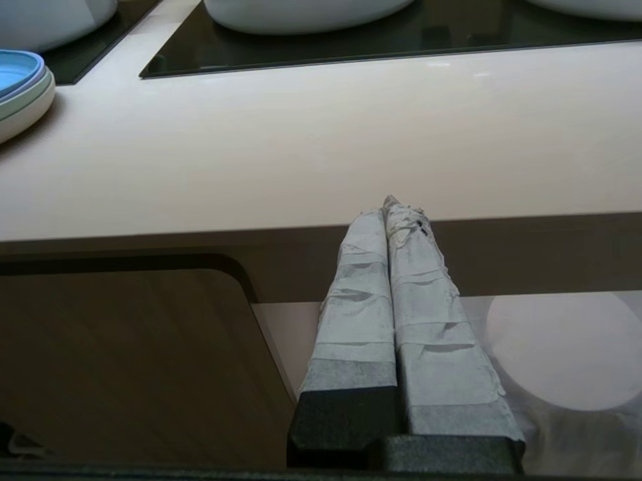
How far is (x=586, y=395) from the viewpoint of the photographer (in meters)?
0.595

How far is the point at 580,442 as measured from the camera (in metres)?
0.605

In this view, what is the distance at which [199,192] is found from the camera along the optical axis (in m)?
0.335

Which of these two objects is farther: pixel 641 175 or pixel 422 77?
pixel 422 77

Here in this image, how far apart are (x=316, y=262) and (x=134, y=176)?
0.552ft

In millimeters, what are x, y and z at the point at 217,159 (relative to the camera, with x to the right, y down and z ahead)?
(-86, -68, 366)

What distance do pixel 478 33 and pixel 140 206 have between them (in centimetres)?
43.9

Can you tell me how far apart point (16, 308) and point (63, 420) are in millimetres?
239

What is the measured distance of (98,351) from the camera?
1.365 ft

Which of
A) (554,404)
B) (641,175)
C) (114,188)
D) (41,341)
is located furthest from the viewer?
(554,404)

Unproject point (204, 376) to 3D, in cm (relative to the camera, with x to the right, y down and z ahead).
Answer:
(-11.7, 13.9, 44.5)

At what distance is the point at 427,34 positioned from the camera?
1.710 feet

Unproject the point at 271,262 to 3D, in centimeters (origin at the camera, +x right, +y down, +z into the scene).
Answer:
(-3.6, 1.6, 32.1)

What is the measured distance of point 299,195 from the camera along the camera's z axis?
12.53 inches

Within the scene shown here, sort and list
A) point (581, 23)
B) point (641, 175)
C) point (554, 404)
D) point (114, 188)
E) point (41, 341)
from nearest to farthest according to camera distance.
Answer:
point (641, 175)
point (114, 188)
point (41, 341)
point (581, 23)
point (554, 404)

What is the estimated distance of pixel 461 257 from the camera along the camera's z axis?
1.003 feet

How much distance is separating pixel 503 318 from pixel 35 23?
812 millimetres

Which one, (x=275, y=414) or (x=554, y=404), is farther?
(x=554, y=404)

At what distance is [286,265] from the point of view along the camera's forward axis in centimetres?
32.2

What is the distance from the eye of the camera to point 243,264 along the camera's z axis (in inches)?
12.85

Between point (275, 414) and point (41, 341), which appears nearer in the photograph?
point (41, 341)

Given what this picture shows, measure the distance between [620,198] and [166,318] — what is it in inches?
14.31

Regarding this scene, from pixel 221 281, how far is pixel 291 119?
0.166 m
